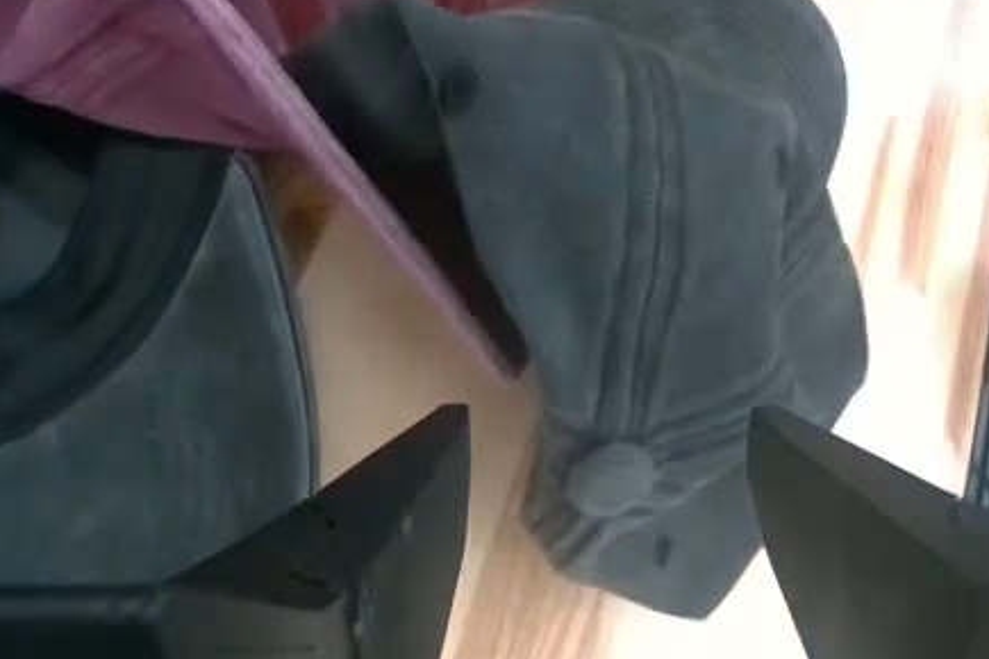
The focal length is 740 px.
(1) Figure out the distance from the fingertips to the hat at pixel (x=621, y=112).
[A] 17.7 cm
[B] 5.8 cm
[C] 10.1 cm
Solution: B
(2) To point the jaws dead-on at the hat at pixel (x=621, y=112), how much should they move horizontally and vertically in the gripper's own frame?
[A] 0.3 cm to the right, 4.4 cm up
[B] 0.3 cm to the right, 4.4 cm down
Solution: A
